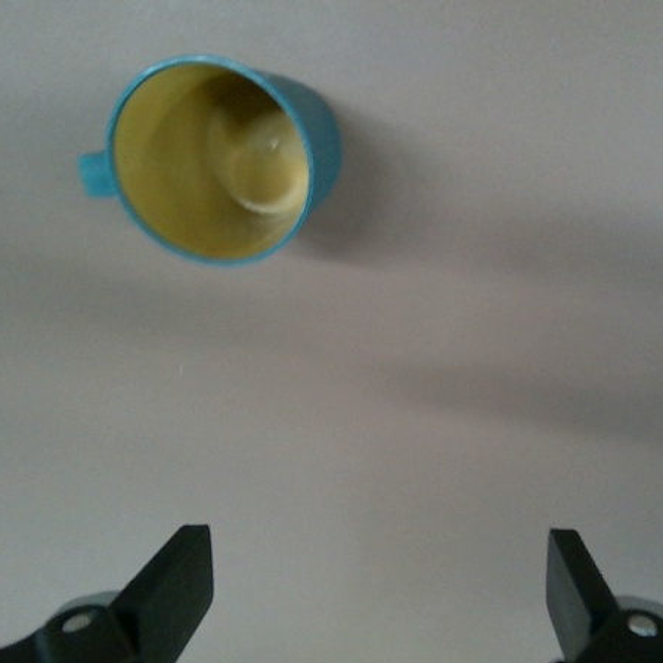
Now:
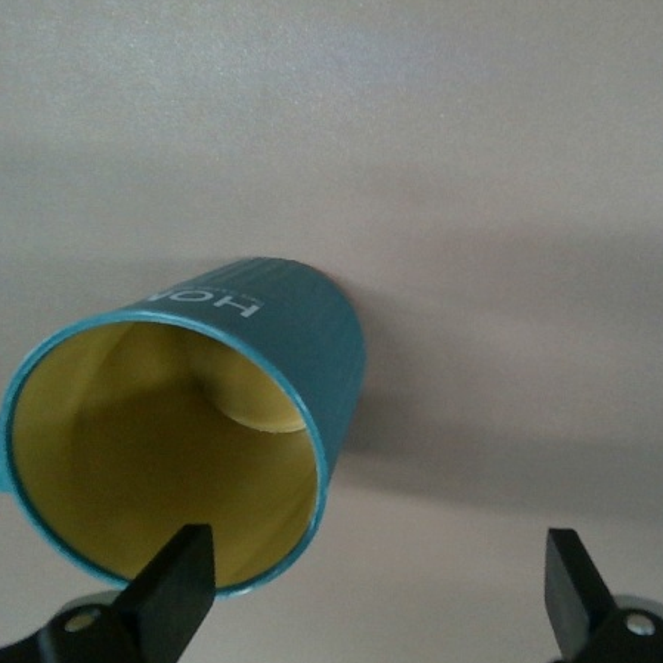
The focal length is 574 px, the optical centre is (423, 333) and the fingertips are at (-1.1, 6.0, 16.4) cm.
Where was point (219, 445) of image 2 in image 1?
[226, 204]
